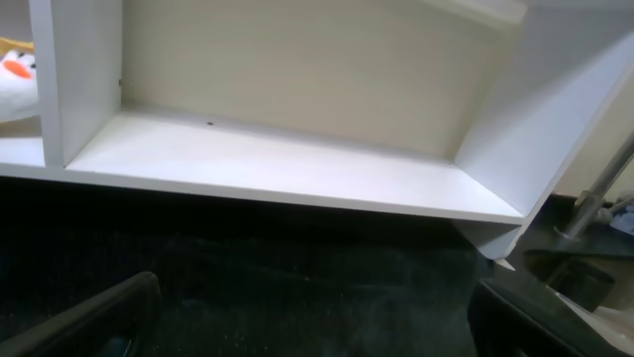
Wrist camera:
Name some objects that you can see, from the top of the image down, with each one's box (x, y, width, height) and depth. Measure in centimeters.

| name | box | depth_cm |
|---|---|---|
| white shelf | [67, 111, 457, 113] | 33.4 |
| white shelf | [0, 118, 45, 49] | 27.1 |
| metal pole | [560, 132, 74, 107] | 58.7 |

